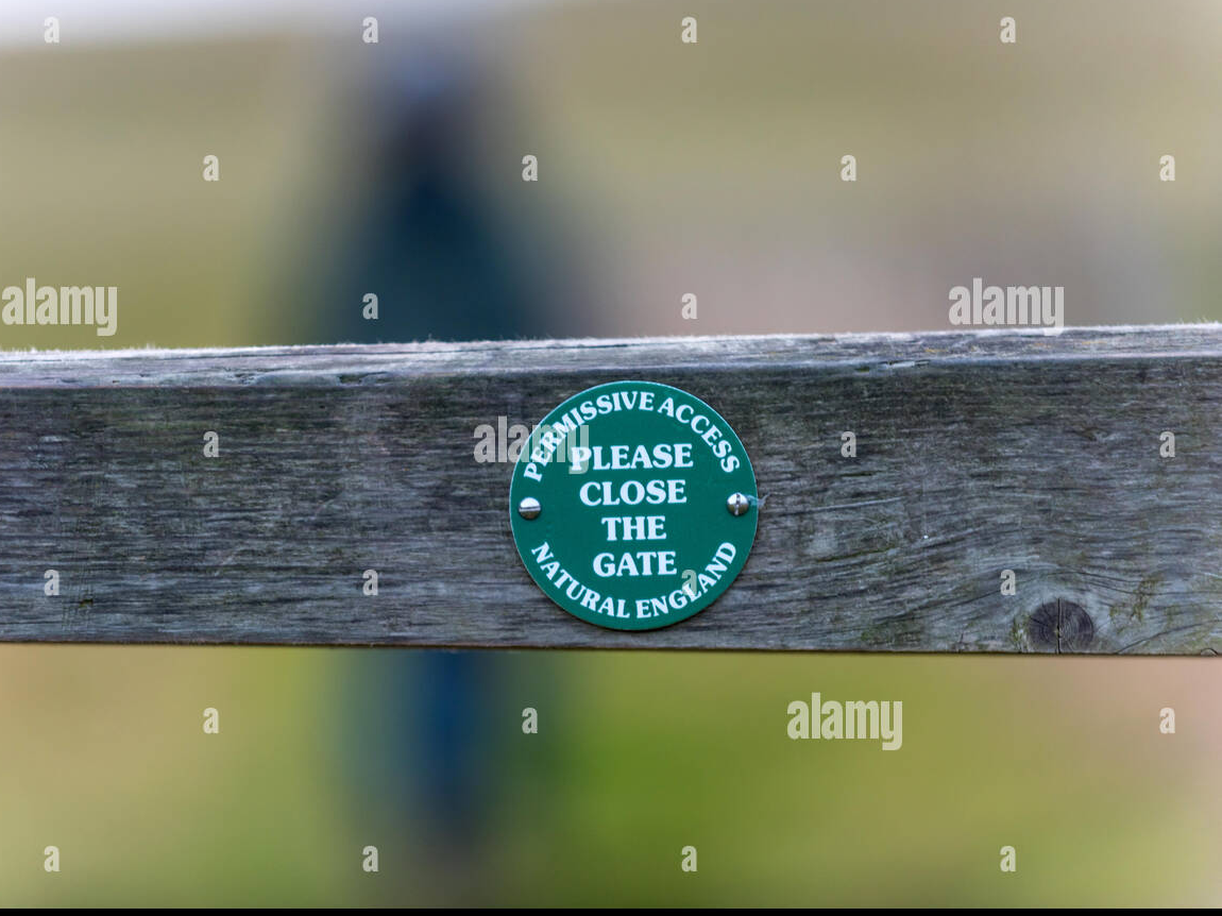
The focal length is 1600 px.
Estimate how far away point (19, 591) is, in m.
0.505
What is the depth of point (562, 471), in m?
0.490
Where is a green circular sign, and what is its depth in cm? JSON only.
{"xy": [633, 506], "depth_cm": 48.9}
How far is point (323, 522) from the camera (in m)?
0.495
